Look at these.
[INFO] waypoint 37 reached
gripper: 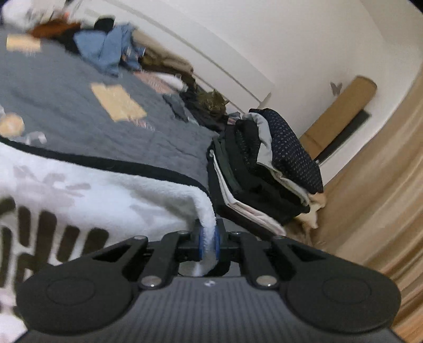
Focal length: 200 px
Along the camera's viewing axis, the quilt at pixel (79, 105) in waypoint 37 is 15 inches out.
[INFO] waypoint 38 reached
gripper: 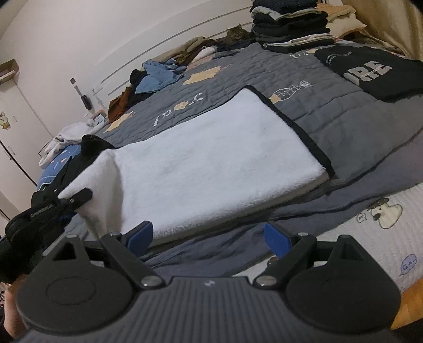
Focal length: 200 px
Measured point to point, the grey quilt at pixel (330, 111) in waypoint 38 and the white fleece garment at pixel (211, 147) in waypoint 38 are 9 inches apart.
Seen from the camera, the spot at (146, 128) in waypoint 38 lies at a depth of 26 inches.
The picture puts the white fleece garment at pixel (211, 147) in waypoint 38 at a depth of 13 inches.
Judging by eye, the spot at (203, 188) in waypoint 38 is 10 inches from the camera.
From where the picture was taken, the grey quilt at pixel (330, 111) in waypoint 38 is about 11 inches away.
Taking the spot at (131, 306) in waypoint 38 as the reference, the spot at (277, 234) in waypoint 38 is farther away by 3 inches.
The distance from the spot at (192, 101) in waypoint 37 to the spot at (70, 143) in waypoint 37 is 36 inches.
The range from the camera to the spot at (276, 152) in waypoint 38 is 10 inches.
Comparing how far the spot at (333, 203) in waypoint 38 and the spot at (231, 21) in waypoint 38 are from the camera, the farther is the spot at (231, 21) in waypoint 38.
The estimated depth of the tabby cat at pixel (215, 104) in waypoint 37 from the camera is 42 inches.
